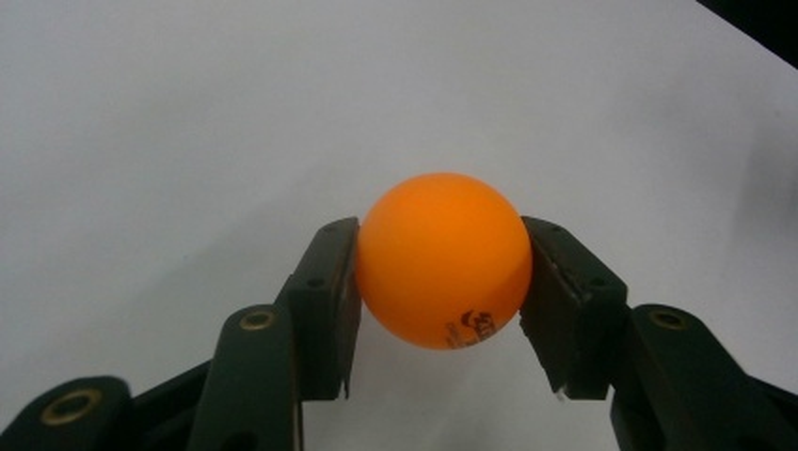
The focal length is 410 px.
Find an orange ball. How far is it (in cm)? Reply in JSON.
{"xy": [445, 248], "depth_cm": 6.8}
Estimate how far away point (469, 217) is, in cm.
7.1
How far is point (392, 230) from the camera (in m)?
0.073
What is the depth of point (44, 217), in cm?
12.6
